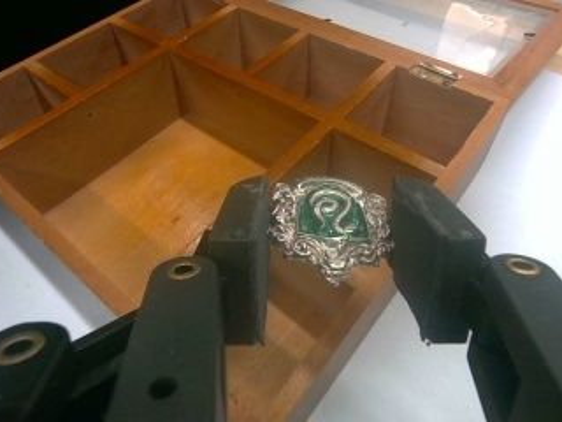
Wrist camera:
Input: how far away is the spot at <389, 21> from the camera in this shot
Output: About 13.2 in.
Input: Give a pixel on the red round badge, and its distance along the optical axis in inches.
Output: No red round badge in this image.
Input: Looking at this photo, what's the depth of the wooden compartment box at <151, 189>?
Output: About 9.5 in.
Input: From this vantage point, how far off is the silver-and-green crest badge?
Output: About 3.5 in.
